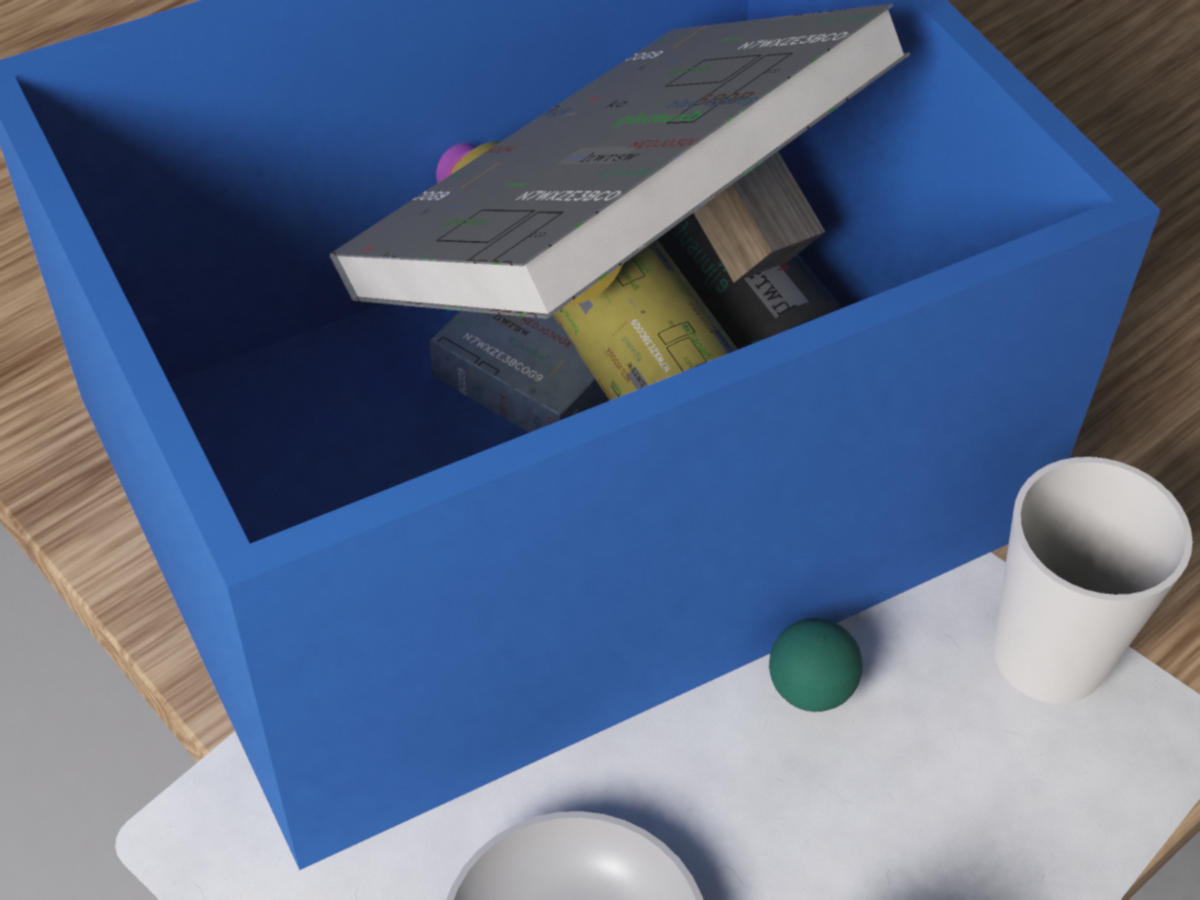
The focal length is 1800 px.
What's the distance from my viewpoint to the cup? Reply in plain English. The cup sits about 32.8 inches away.
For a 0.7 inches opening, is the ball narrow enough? Nope.
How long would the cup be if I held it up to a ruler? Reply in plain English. close to 4.6 inches
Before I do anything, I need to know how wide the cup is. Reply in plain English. 2.8 inches or so.
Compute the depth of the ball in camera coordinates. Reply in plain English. It's about 31.6 inches away.
